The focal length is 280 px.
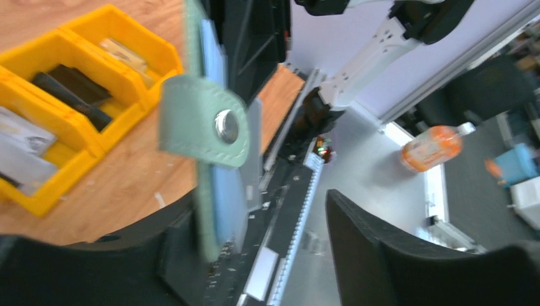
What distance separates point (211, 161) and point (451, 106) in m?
2.755

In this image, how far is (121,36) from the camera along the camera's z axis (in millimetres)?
549

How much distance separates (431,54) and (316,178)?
18.69 inches

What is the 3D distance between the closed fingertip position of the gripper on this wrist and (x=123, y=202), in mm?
375

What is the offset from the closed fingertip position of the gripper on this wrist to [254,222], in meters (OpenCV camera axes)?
(-0.038, 0.109, 0.377)

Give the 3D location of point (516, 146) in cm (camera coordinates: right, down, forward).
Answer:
(311.1, -11.6, 350.1)

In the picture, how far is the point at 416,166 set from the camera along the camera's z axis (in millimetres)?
872

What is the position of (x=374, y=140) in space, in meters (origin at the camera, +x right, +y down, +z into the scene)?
(0.315, -0.049, 0.872)

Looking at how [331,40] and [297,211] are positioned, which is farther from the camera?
[331,40]

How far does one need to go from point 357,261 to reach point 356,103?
879 mm

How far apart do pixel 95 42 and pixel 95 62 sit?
0.106m

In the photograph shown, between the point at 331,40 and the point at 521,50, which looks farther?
the point at 521,50

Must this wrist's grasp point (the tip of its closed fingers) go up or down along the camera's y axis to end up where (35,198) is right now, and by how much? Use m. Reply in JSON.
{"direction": "down", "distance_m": 0.035}

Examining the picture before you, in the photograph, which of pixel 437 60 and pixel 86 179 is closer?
pixel 86 179

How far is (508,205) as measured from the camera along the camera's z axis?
320.5 centimetres

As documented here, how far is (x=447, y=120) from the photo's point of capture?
226.5 centimetres

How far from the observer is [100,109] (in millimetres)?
484

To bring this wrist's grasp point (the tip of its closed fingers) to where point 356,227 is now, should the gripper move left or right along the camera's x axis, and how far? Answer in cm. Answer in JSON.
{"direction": "right", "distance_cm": 2.9}

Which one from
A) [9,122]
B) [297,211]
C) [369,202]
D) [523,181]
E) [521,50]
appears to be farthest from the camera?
[521,50]

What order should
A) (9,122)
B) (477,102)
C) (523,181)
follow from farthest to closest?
(523,181), (477,102), (9,122)

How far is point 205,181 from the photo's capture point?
9.9 cm

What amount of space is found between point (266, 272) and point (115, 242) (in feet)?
1.495

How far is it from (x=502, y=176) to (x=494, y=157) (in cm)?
39.3

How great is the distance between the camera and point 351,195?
0.696 meters

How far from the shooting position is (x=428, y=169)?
2.893 ft

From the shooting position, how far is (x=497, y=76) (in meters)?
2.252

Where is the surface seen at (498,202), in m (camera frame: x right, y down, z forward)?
(2.571, 0.533, 3.116)
